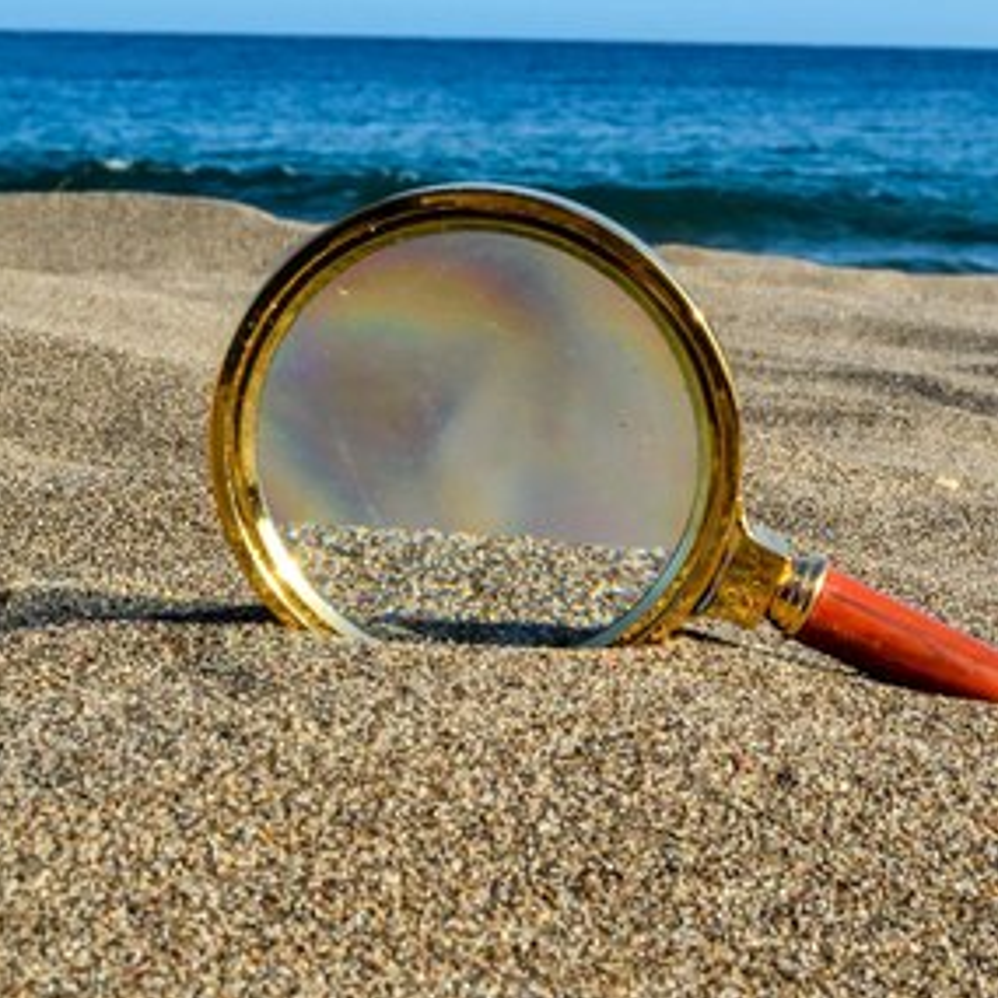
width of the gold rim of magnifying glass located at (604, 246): 0.10 m.
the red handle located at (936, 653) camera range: 0.55 m.
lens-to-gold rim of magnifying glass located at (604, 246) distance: 0.51 m.
